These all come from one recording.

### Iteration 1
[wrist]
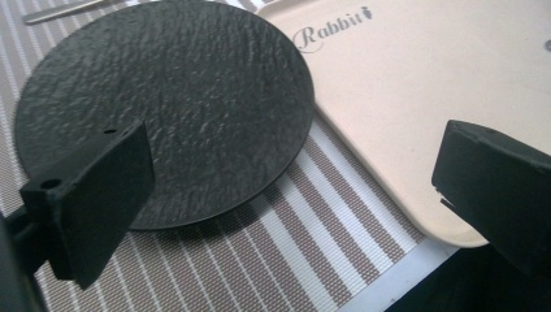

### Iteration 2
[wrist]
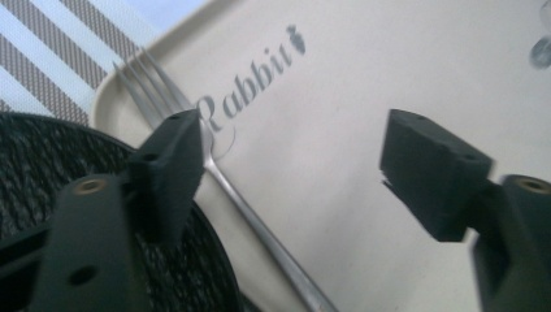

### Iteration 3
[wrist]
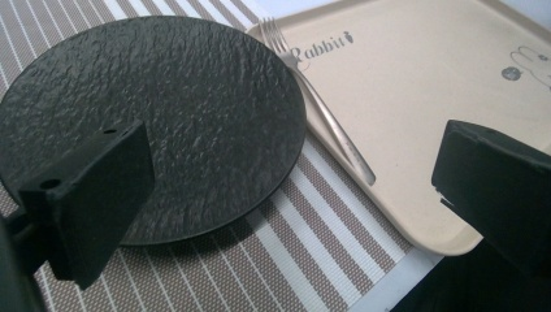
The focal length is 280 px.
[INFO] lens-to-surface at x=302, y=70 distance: 10.8 inches
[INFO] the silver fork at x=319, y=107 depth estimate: 9.8 inches
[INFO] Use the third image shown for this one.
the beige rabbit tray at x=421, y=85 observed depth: 11.4 inches
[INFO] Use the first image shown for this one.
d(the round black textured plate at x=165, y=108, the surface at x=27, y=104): 3.6 inches
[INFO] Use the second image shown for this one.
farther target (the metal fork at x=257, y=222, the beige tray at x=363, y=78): the beige tray
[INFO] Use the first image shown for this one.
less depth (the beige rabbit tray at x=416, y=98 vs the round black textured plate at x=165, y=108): the round black textured plate
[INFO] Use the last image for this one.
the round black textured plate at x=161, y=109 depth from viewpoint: 8.4 inches
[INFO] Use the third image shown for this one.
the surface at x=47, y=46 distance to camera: 9.8 inches
